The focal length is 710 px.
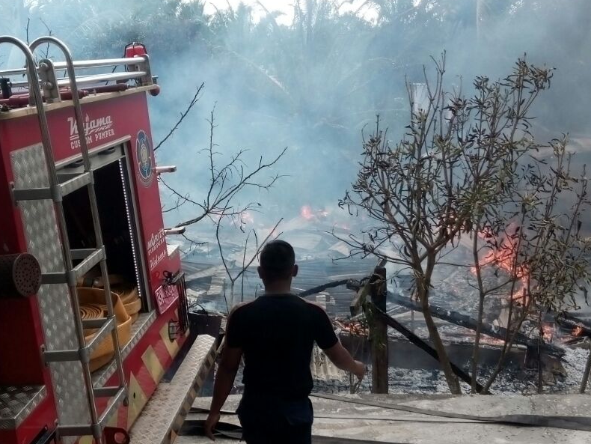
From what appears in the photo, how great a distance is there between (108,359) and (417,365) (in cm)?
851

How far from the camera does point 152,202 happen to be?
4725mm

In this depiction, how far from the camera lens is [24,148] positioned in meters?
2.92

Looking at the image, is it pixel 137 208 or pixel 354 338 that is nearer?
pixel 137 208

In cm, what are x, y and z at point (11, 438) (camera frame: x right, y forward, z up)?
(-110, 266, -84)

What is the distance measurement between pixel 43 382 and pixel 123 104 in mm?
1994

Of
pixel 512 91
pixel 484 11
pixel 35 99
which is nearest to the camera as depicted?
pixel 35 99

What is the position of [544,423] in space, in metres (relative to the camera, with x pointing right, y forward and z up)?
(1.83, 5.23, -1.48)

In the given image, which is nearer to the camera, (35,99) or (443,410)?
(35,99)

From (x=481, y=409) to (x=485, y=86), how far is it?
3.94 m

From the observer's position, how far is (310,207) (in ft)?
94.7

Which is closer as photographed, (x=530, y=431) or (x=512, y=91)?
(x=530, y=431)

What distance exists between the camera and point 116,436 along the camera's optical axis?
142 inches

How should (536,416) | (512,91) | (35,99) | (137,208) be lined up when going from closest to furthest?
(35,99)
(137,208)
(536,416)
(512,91)

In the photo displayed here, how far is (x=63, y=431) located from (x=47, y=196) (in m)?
1.04

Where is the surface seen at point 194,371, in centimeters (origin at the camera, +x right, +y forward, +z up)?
(-68, 468, -100)

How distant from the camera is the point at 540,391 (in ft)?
28.8

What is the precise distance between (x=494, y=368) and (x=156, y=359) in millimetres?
8052

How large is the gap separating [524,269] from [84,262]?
618 centimetres

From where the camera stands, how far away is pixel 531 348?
35.8 ft

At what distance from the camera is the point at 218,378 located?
11.4ft

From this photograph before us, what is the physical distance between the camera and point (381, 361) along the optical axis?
763 cm

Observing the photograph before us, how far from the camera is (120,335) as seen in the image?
3.88 meters
